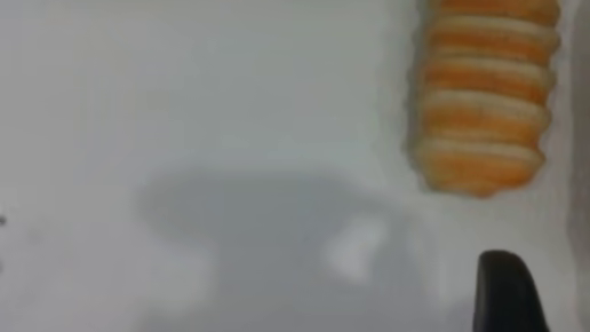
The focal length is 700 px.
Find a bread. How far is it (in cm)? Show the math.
Position in the image: (486, 76)
Opposite edges: (426, 34), (556, 47)
Span in the image = √((556 - 426)² + (47 - 34)²) = 131 px
Physical span ≈ 6.0 cm
Depth = focal length · physical span / span in the image = 700 · 6.0 / 131 = 32.1 cm
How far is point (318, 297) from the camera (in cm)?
32.0
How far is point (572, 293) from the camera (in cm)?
33.9
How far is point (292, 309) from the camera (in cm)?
31.7
